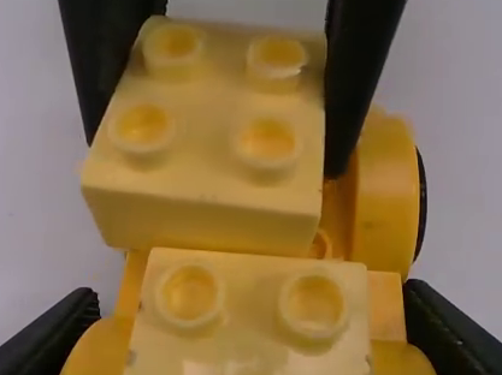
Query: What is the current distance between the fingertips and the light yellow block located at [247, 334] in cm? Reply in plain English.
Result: That's about 3.5 centimetres.
